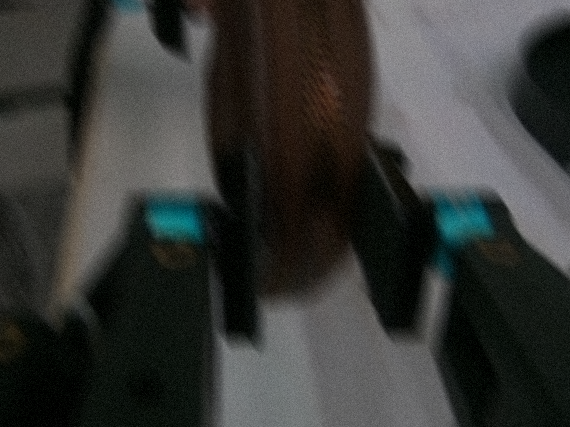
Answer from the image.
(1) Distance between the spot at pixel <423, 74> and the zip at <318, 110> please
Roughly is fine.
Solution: 28 centimeters
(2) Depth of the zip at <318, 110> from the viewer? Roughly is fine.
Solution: 9 centimeters
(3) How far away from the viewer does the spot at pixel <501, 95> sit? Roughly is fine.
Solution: 32 centimeters
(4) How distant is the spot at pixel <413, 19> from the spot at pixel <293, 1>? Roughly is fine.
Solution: 35 centimeters
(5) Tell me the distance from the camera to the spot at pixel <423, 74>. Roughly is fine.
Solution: 34 centimeters
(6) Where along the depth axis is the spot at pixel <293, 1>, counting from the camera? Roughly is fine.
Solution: 9 centimeters
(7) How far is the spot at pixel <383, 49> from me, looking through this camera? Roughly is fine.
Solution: 37 centimeters
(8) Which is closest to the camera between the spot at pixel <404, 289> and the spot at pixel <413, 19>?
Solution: the spot at pixel <404, 289>
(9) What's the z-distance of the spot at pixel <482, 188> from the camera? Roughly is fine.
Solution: 26 centimeters
